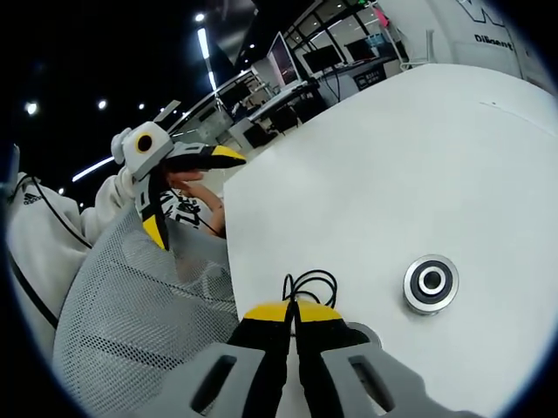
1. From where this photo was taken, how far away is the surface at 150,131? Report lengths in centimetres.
18.1
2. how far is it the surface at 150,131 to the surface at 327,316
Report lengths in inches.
11.1
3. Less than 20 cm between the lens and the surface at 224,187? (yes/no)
No
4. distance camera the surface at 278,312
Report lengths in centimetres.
8.6
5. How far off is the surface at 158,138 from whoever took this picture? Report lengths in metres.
0.196
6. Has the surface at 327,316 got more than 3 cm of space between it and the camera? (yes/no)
Yes
